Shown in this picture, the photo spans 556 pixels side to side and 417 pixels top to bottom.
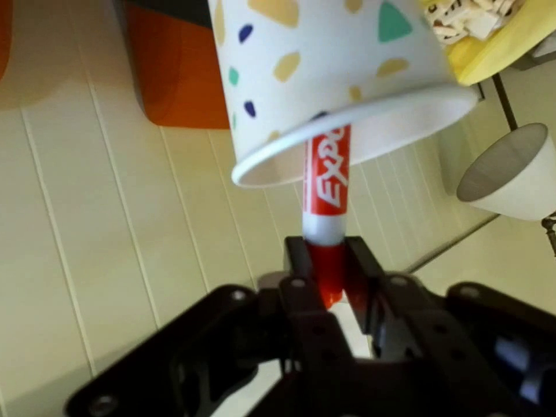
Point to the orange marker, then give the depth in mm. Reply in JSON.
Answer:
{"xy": [330, 185], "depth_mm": 160}

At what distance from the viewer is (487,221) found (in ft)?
4.848

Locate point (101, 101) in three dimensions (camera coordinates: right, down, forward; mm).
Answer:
(-207, -126, 488)

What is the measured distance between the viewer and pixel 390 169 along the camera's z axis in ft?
3.418

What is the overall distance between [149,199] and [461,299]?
43.4 centimetres

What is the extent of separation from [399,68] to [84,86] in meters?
0.446

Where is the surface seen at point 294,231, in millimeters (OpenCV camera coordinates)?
(26, 38, 686)

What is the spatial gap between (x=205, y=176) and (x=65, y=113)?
0.192 m

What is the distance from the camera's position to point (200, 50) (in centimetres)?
47.4

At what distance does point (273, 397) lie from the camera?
0.087 metres

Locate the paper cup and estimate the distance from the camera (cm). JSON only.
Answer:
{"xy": [317, 64], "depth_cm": 12.8}

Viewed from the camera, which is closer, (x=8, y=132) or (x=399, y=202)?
(x=8, y=132)

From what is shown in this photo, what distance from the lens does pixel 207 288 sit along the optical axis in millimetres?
527

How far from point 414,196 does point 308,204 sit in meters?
0.996

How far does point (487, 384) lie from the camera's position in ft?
0.263

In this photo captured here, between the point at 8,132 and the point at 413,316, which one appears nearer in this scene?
the point at 413,316

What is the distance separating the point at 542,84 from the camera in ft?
5.787

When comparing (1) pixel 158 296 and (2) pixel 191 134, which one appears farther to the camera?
(2) pixel 191 134

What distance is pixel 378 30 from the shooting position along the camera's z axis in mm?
128
